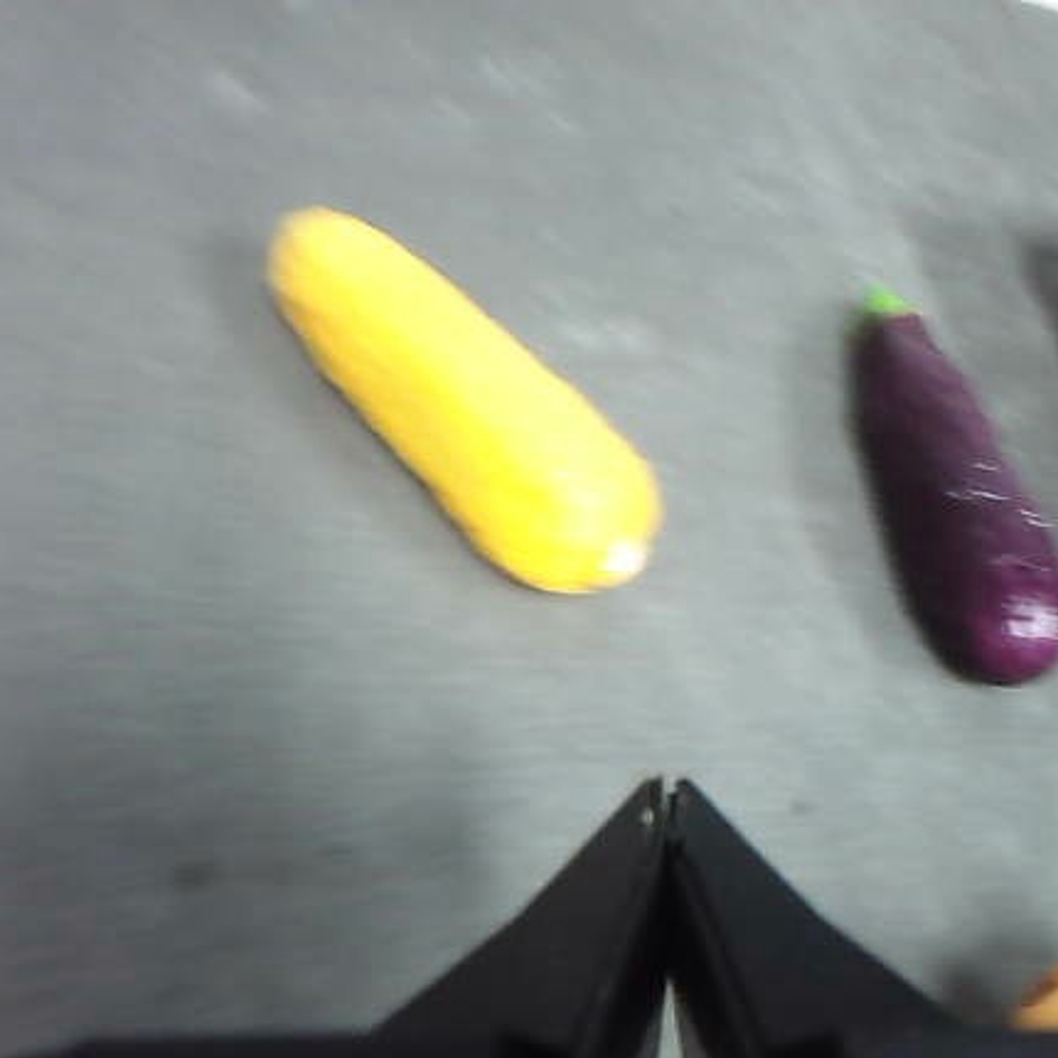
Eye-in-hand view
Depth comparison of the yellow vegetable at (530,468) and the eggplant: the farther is the eggplant.
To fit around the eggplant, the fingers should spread 4 cm.
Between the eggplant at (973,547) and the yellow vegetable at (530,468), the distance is 14 cm.
